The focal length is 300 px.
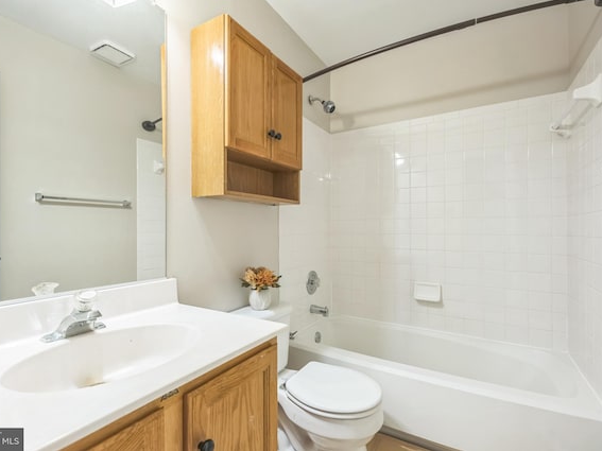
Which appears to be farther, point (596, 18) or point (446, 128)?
point (446, 128)

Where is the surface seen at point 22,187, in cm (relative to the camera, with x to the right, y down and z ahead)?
(-79, -11, 84)

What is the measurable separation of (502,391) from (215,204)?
157 centimetres

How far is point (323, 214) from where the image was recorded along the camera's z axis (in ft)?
8.30

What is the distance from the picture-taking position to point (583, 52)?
5.34 feet

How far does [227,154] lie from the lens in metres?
1.39

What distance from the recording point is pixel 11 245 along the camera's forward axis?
82 centimetres

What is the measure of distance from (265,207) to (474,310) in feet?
5.11

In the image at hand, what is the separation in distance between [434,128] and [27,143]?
7.44ft

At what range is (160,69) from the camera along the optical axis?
4.00 ft

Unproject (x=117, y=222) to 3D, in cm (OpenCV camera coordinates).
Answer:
(-68, -1, 109)

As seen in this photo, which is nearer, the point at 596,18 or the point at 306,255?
the point at 596,18

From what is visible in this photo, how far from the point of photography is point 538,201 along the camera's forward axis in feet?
6.34

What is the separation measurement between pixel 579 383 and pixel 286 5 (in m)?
2.54

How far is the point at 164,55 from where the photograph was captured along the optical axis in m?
1.23

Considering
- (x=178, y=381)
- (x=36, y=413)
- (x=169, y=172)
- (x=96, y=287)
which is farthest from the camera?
(x=169, y=172)

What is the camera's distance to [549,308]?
190 centimetres

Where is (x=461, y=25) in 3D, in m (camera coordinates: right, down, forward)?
(0.85, -1.06, 1.65)

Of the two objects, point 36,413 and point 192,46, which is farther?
point 192,46

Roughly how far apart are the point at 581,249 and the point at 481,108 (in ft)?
3.44

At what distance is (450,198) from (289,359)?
1.54 m

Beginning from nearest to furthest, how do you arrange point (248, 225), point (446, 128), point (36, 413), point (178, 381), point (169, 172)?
point (36, 413) < point (178, 381) < point (169, 172) < point (248, 225) < point (446, 128)

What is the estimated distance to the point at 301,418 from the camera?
127 cm
